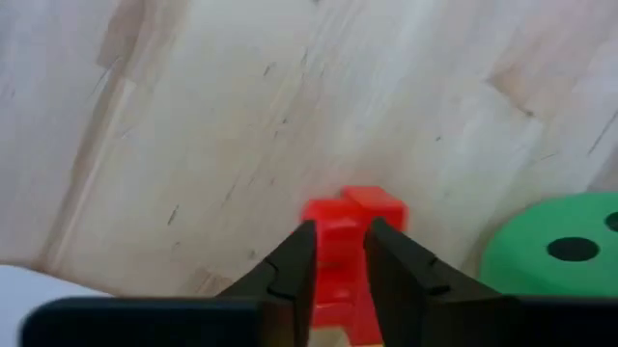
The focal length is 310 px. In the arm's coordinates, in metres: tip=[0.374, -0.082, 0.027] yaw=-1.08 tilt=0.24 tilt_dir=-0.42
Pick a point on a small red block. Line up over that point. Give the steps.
Small red block: pixel (350, 220)
Where the gripper would land: (337, 226)
Offset right in the image: about 0.005 m
Offset up in the image: about 0.002 m
Image right, in the arm's axes = (cos(yaw), sin(yaw)) = (cos(-1.08), sin(-1.08)) = (0.471, -0.882)
Image up, in the arm's axes = (-sin(yaw), cos(yaw)) = (0.882, 0.471)
Move = offset right * image right + offset up * image up = 0.005 * (0.471, -0.882) + 0.002 * (0.882, 0.471) = (0.004, -0.003) m
Goal = tip + move = (0.374, -0.082) + (0.004, -0.003) = (0.378, -0.085) m
Distance to move = sqrt(0.004^2 + (-0.003)^2) = 0.005 m
Lined up already (within 0.02 m)? 0.005 < 0.02, so yes
